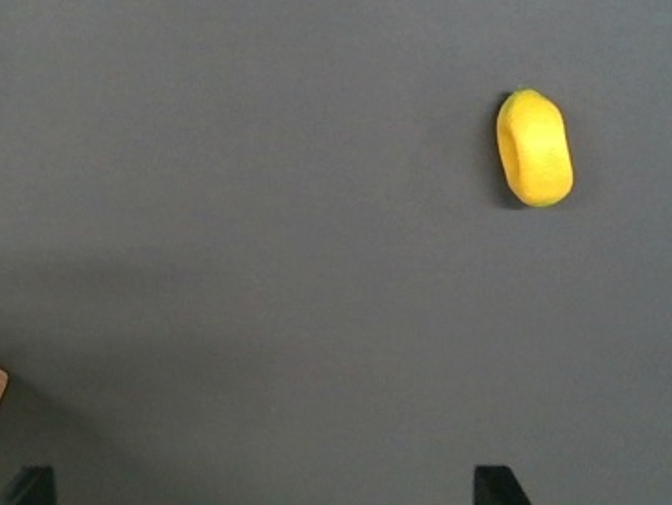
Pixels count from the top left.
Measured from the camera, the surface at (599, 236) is 56.8 cm away.
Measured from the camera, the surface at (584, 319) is 58.7 cm away.
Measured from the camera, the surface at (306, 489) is 61.9 cm away.
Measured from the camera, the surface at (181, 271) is 55.7 cm away.
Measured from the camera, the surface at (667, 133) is 54.7 cm away.
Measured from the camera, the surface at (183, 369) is 58.1 cm away.
